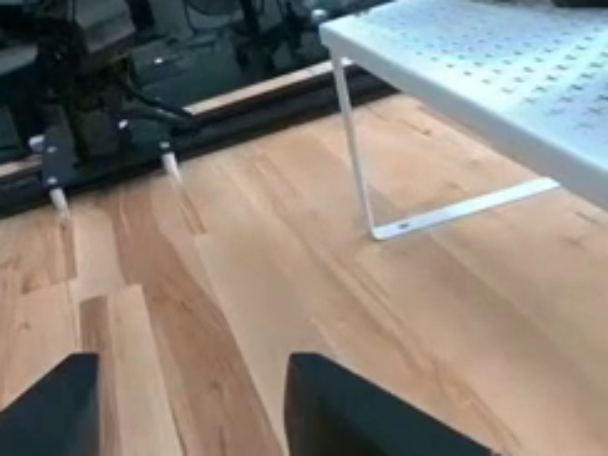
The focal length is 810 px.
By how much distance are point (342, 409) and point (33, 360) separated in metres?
0.428

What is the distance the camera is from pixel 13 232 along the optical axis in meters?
0.680

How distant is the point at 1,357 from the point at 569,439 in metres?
0.323

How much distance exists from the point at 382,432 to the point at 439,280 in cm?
39.3

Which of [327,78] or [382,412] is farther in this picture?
[327,78]

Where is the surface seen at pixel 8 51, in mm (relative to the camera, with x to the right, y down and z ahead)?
(-443, -269, 1172)

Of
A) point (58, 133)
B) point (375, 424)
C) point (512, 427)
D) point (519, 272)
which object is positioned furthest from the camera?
point (58, 133)

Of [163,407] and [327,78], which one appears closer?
[163,407]

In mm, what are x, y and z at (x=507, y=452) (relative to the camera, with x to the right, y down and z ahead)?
(77, 88, 340)

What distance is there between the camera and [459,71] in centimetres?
34.1

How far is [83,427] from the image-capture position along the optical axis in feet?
0.267

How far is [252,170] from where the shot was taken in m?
0.690

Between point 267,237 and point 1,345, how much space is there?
0.194m

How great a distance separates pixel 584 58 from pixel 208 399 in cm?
22.5

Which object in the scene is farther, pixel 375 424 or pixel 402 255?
pixel 402 255

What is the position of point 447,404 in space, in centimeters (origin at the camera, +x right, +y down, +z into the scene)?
(6.0, 7.7, 37.3)

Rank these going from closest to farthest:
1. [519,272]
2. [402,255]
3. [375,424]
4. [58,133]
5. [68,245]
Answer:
[375,424] → [519,272] → [402,255] → [68,245] → [58,133]

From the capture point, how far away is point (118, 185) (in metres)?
0.734

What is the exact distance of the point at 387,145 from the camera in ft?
2.193

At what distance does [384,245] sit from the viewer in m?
0.520

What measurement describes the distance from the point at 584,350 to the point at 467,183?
0.203 meters

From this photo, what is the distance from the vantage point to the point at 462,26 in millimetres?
398

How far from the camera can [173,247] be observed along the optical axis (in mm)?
582
